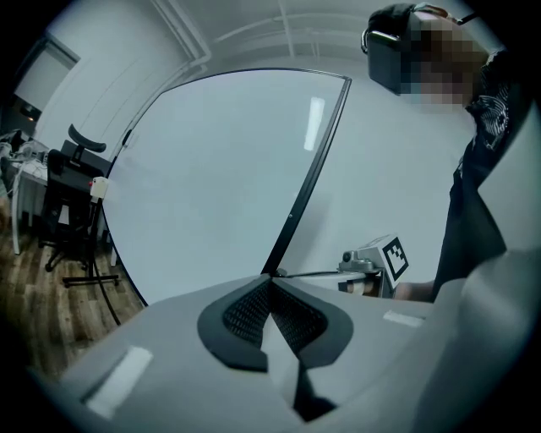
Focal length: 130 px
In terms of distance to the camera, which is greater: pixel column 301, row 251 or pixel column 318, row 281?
pixel column 301, row 251
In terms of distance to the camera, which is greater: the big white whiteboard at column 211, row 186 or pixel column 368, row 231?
the big white whiteboard at column 211, row 186
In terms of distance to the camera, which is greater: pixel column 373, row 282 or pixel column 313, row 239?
pixel column 313, row 239
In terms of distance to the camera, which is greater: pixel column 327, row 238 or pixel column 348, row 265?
pixel column 327, row 238
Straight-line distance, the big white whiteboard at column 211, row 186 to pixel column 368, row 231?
about 83.4 cm
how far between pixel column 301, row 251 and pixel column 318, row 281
about 44.0 cm
